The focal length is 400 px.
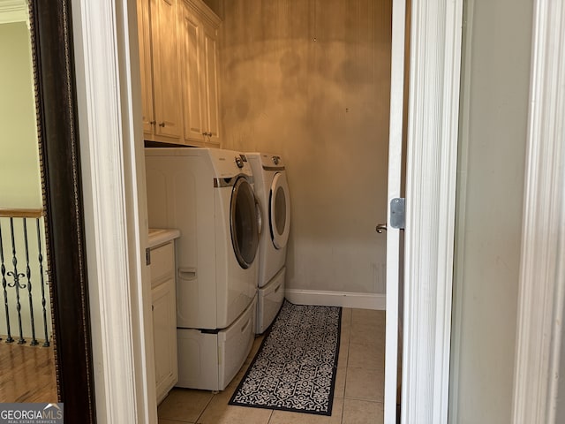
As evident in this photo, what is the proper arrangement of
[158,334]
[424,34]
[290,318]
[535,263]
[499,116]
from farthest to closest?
[290,318]
[158,334]
[424,34]
[499,116]
[535,263]

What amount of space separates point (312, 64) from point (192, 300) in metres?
2.24

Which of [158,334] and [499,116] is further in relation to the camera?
[158,334]

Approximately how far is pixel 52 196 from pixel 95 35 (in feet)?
1.53

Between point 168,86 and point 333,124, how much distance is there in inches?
56.6

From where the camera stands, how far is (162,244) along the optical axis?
1.95 m

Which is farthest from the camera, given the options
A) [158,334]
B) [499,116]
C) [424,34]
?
[158,334]

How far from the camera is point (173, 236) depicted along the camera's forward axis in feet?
6.67

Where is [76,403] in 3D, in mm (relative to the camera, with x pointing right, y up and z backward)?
(-632, -586, -1215)

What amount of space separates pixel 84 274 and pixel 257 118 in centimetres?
255

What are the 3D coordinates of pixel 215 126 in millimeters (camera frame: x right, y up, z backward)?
(-573, 732, -3402)

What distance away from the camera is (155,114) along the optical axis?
2398 mm

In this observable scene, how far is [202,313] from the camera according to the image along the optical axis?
213 cm

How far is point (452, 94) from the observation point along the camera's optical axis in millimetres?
981

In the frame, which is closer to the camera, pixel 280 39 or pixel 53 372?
pixel 53 372

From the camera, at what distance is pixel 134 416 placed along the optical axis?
47.6 inches

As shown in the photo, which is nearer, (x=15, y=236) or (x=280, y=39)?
(x=15, y=236)

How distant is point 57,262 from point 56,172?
26 cm

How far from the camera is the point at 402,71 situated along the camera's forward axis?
106 cm

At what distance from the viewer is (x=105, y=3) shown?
105 cm

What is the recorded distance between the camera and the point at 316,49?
3336 millimetres

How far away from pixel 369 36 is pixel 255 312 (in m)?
2.37

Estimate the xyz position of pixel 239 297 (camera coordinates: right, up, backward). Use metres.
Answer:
(-0.25, -0.50, -2.31)
